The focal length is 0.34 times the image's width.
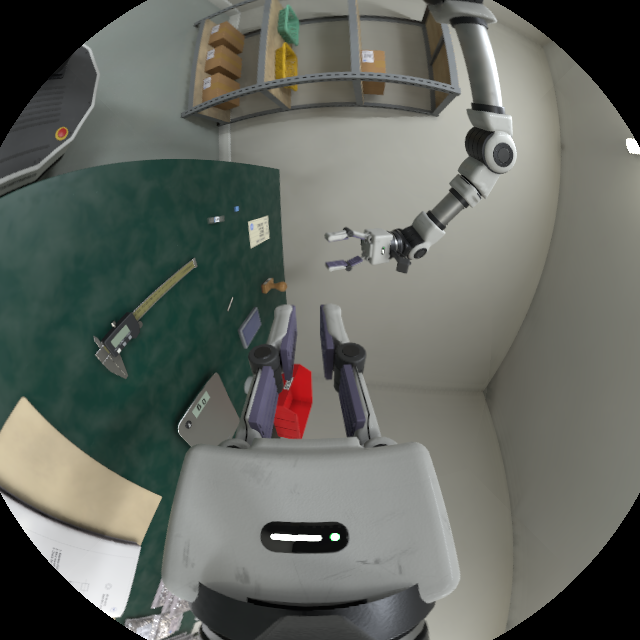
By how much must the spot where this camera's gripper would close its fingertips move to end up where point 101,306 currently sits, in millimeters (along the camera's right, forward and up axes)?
(-272, 45, 25)

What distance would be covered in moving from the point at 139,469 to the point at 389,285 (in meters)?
1.60

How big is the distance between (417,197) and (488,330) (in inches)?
49.20

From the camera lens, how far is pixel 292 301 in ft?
5.76

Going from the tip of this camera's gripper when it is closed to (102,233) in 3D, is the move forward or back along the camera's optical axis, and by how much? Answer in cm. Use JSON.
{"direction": "forward", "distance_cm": 2.5}

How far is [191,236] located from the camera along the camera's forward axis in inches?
13.22

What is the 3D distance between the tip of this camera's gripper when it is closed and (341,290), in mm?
1506

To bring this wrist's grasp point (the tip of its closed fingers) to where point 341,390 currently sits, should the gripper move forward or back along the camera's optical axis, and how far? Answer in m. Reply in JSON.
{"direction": "back", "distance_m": 0.036}

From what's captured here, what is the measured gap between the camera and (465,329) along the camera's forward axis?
154.6 centimetres

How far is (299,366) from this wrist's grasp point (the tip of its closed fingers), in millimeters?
910

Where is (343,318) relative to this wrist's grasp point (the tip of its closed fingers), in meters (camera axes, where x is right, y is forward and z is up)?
(0.195, 1.608, 0.020)

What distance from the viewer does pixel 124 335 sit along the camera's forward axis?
0.697 ft

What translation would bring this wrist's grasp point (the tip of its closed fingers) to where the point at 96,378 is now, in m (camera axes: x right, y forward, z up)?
(-0.285, 0.036, -0.068)

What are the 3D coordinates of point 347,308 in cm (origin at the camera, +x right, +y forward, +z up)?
(21.3, 168.7, 8.9)

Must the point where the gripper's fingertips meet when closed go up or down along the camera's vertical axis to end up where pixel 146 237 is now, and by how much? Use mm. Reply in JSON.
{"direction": "up", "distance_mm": 131}

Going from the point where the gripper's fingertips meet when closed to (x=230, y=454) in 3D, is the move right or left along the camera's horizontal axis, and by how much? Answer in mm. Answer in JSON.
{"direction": "left", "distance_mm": 16}

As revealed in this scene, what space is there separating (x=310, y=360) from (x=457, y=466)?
167.1 centimetres

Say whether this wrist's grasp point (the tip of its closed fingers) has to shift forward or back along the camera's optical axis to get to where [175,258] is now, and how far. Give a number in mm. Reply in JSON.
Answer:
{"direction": "forward", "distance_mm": 173}

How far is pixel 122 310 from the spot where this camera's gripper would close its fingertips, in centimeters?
27.9

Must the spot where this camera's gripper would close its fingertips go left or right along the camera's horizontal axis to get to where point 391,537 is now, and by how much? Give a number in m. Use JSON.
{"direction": "right", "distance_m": 0.023}
